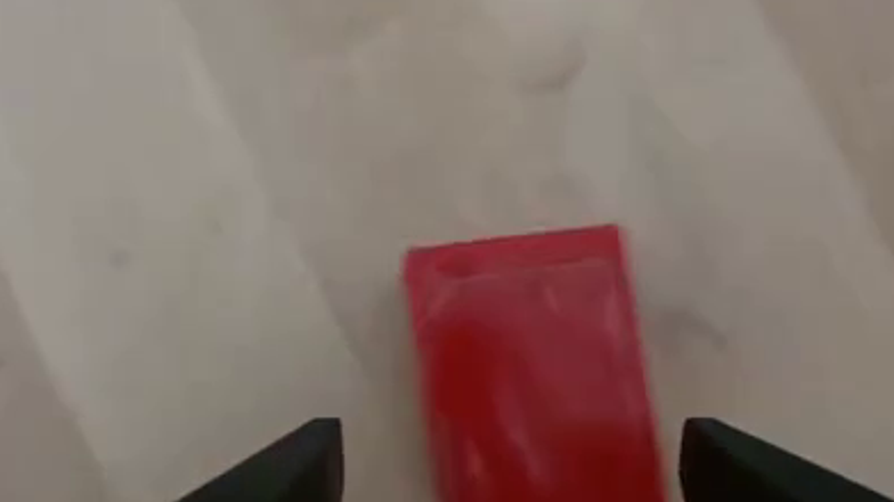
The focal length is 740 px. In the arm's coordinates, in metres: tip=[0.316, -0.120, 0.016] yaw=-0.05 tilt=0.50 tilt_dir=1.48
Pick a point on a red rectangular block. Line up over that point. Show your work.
Red rectangular block: pixel (539, 443)
Where the gripper would land: (511, 445)
Gap right in the picture ≈ 0.004 m
Gap up in the picture ≈ 0.000 m
Picture right, in the arm's axes = (cos(yaw), sin(yaw)) = (cos(-0.05), sin(-0.05)) = (0.999, -0.050)
Picture up, in the arm's axes = (-sin(yaw), cos(yaw)) = (0.050, 0.999)
Move = gap right × picture right + gap up × picture up = 0.004 × (0.999, -0.050) + 0.000 × (0.050, 0.999) = (0.004, 0.000) m
Goal = tip + move = (0.316, -0.120) + (0.004, 0.000) = (0.320, -0.120) m
Length of the move = √(0.004² + 0.000²) = 0.004 m
Lined up before the move (within 0.02 m)? 0.004 < 0.02, so yes
